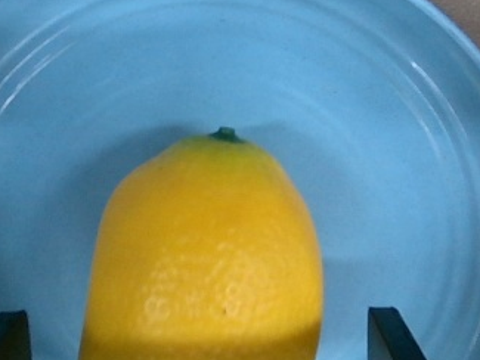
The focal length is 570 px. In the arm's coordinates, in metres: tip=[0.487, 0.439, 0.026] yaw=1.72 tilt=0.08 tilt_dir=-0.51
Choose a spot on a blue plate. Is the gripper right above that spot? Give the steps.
Blue plate: at (142, 39)
Where the gripper would land: (199, 319)
Error right in the picture ~ -0.015 m
Error up in the picture ~ 0.080 m
Picture right, in the arm's axes = (cos(yaw), sin(yaw)) = (cos(1.72), sin(1.72)) = (-0.149, 0.989)
Picture up, in the arm's axes = (-sin(yaw), cos(yaw)) = (-0.989, -0.149)
Move = error right * picture right + error up * picture up = -0.015 * (-0.149, 0.989) + 0.080 * (-0.989, -0.149) = (-0.077, -0.027) m
Target = tip + move = (0.487, 0.439) + (-0.077, -0.027) = (0.410, 0.412) m
Length of the move = sqrt((-0.077)**2 + (-0.027)**2) = 0.082 m
Lined up (within 0.02 m)? 0.082 >= 0.02, so no
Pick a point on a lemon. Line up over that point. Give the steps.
Lemon: at (201, 329)
Where the gripper would land: (199, 319)
Error right in the picture ~ 0.005 m
Error up in the picture ~ 0.020 m
Picture right, in the arm's axes = (cos(yaw), sin(yaw)) = (cos(1.72), sin(1.72)) = (-0.149, 0.989)
Picture up, in the arm's axes = (-sin(yaw), cos(yaw)) = (-0.989, -0.149)
Move = error right * picture right + error up * picture up = 0.005 * (-0.149, 0.989) + 0.020 * (-0.989, -0.149) = (-0.021, 0.002) m
Target = tip + move = (0.487, 0.439) + (-0.021, 0.002) = (0.466, 0.441) m
Length of the move = sqrt((-0.021)**2 + 0.002**2) = 0.021 m
Already lined up (within 0.02 m)? 0.021 >= 0.02, so no
